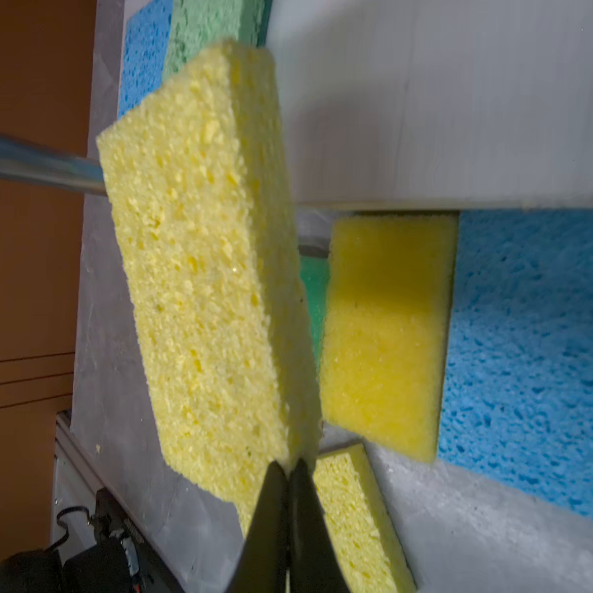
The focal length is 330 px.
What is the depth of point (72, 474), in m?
0.547
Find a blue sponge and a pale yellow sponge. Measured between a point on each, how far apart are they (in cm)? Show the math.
Blue sponge: at (577, 287), depth: about 13.1 cm
Pale yellow sponge: at (191, 151), depth: about 8.7 cm
Difference across the image: about 14.3 cm
Depth difference = 13.1 - 8.7 = 4.4 cm
Total distance = sqrt(difference across the image^2 + depth difference^2) = sqrt(14.3^2 + 4.4^2) = 15.0 cm
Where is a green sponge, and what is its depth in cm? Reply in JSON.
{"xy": [205, 21], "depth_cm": 17.9}
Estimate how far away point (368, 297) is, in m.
0.185
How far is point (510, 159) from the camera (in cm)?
10.5
